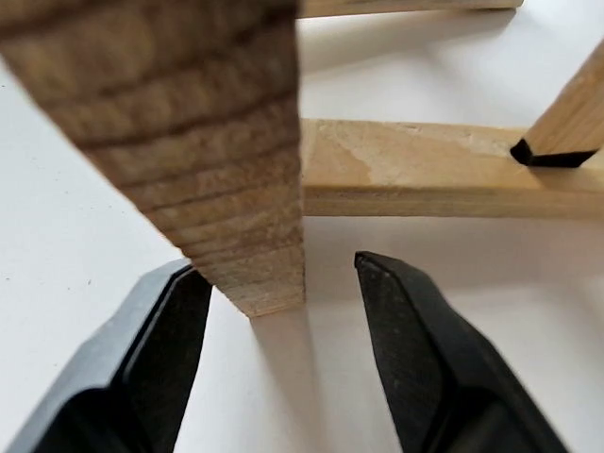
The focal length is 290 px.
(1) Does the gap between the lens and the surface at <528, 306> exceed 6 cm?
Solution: Yes.
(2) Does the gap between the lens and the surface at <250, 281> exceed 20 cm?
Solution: No.
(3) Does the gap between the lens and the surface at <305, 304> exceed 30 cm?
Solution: No.
